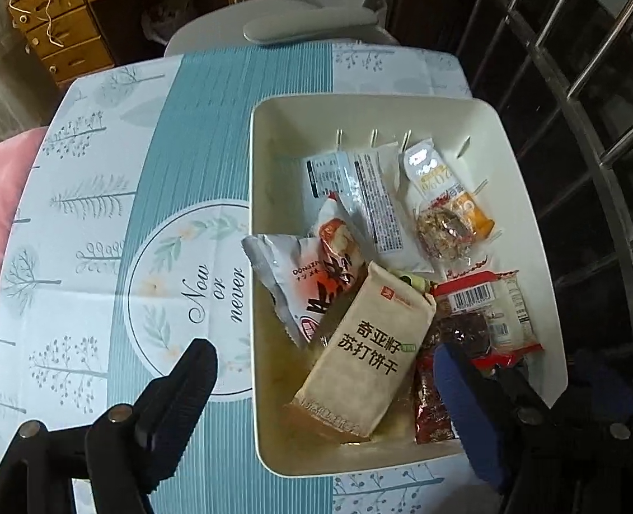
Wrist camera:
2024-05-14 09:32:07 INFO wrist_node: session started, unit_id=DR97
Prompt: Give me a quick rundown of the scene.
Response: A whitish plastic bin holding assorted wrapped packets sits on a table with a teal and white plant-patterned cloth. Black gripper parts show at the bottom corners. Behind the table there's something grey like a chair and a set of yellow drawers.

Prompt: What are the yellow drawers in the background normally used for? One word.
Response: Storage

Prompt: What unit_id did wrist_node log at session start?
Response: The logged unit_id is DR97.

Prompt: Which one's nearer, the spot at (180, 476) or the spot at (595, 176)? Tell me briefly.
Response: The spot at (180, 476), I think.

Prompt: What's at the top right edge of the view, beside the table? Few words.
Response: A metal bar frame

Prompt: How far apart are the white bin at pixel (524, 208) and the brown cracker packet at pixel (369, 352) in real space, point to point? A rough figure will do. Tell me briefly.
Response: Somewhere around 0.19 m.

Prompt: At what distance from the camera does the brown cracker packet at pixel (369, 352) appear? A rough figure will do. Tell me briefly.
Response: About 0.23 m from the camera.

